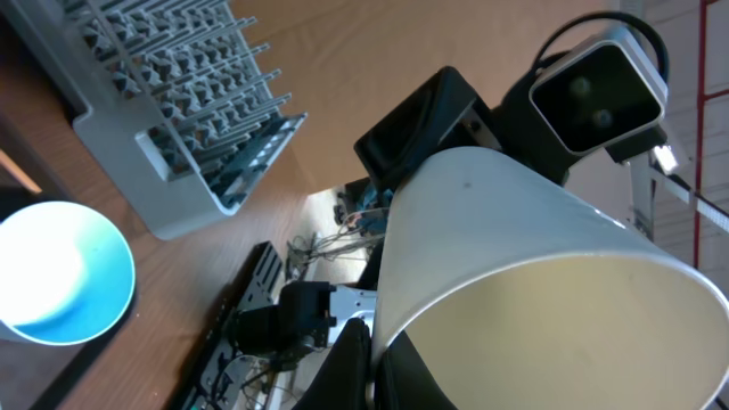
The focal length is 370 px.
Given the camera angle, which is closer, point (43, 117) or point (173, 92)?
point (43, 117)

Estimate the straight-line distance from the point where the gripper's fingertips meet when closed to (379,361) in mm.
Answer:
23

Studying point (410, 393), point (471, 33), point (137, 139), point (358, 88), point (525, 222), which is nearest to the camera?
point (410, 393)

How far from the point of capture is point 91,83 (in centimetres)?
37.4

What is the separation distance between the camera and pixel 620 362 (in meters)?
0.11

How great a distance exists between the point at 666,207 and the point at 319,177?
14.409 ft

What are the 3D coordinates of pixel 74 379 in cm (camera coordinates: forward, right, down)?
(32.4, -26.0, 15.4)

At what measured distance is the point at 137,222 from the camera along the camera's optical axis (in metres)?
0.44

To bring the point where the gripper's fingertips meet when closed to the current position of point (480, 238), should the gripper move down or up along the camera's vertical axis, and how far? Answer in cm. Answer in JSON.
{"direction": "up", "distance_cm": 2.7}

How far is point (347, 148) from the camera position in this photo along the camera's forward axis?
3.151 ft

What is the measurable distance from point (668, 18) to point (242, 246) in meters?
3.98

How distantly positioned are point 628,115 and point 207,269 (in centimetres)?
52.6

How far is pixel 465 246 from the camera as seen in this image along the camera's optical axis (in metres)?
0.08

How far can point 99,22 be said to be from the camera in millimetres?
349

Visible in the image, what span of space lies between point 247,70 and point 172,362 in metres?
0.60

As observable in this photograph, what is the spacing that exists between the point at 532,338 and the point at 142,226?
45.9 cm

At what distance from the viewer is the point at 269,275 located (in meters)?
0.66

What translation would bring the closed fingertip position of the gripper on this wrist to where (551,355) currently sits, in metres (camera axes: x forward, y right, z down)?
(0.031, 0.064, 0.018)

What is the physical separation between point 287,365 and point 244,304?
11.1cm

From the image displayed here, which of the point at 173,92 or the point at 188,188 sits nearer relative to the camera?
the point at 188,188

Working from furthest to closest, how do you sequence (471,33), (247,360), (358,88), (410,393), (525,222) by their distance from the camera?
(358,88) → (471,33) → (247,360) → (525,222) → (410,393)

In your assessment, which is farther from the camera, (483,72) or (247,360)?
(483,72)

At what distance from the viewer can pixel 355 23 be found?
0.82m

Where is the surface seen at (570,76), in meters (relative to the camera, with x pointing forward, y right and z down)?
(0.167, 0.092, -0.059)

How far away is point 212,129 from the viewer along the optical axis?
59.6 cm

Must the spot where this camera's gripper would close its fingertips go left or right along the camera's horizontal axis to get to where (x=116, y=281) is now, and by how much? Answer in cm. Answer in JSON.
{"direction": "left", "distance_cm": 24.3}

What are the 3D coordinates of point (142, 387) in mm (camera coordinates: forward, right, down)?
(387, -237, 192)
